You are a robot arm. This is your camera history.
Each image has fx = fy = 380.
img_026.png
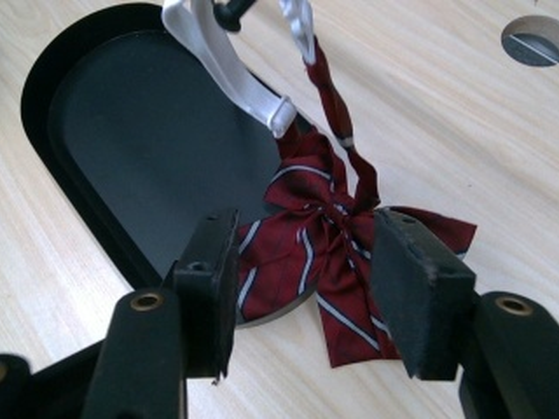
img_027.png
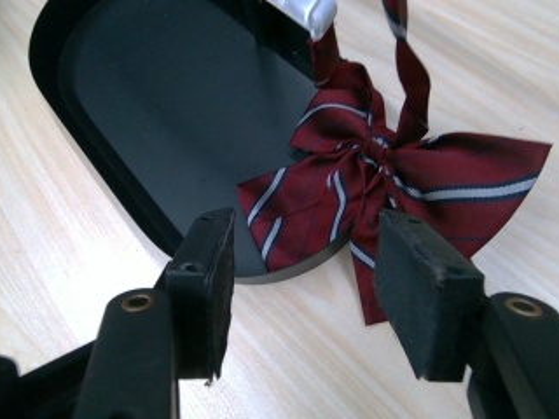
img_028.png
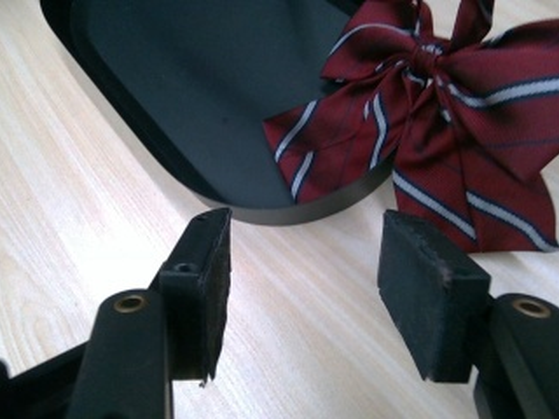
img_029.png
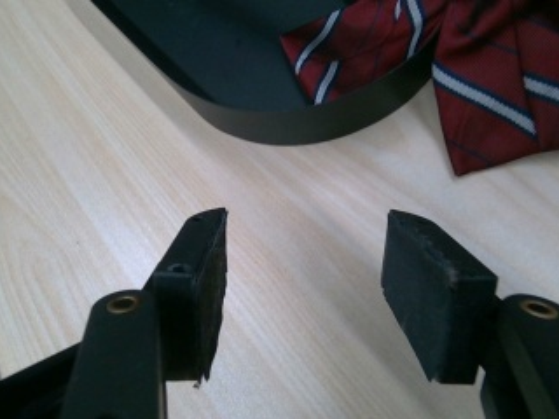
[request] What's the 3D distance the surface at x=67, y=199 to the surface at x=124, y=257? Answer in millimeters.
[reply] About 53 millimetres.
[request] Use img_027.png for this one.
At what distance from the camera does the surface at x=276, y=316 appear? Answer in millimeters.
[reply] I'd estimate 214 millimetres.
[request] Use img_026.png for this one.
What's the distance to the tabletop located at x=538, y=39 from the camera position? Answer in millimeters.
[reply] Somewhere near 300 millimetres.
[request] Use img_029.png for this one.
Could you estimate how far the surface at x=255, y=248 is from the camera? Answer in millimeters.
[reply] About 169 millimetres from the camera.
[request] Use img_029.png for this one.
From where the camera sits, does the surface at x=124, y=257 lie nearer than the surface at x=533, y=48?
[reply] no
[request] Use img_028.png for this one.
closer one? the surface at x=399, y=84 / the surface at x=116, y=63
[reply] The surface at x=399, y=84 sits closer.
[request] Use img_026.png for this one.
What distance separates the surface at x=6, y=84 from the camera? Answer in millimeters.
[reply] 345 millimetres from the camera.
